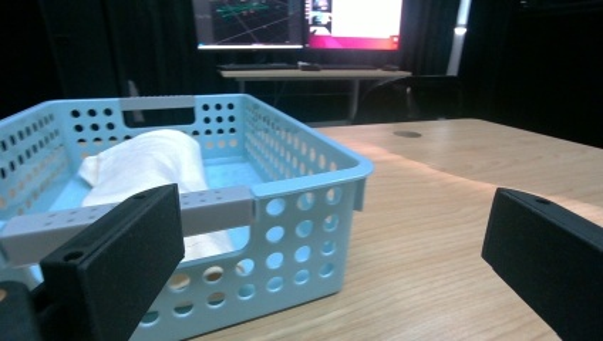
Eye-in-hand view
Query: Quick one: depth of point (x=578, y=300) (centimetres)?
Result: Approx. 6.3 centimetres
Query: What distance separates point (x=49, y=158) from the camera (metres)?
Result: Approx. 0.285 metres
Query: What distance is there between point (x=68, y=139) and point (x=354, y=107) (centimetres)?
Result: Approx. 190.5 centimetres
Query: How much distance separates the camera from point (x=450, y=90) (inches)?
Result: Approx. 42.1 inches
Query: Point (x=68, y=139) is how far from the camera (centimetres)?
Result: Approx. 33.0 centimetres
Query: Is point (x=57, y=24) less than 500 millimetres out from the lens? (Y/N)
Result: N
